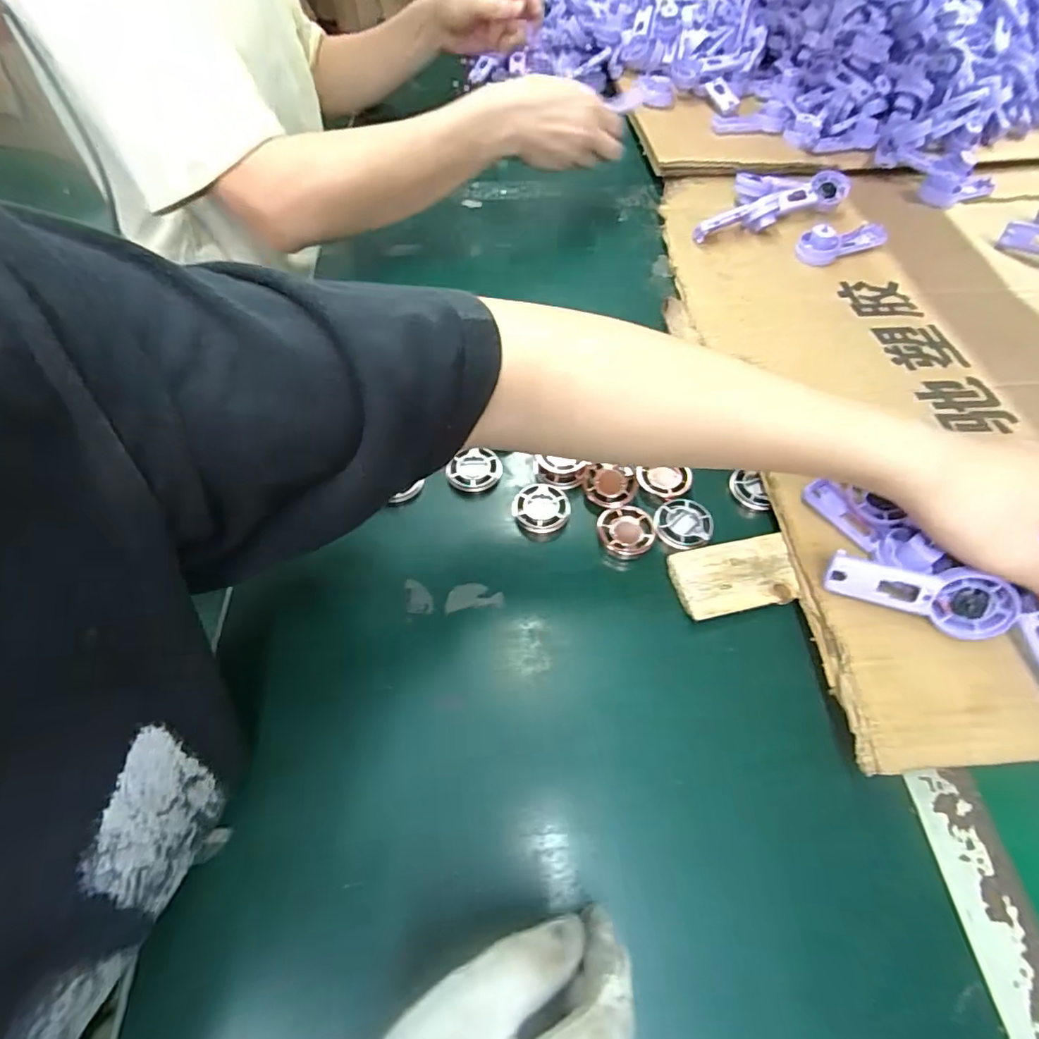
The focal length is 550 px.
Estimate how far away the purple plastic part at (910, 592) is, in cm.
31.5
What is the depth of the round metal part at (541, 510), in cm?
39.9
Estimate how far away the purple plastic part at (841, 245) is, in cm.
55.5
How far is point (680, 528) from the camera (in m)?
0.380
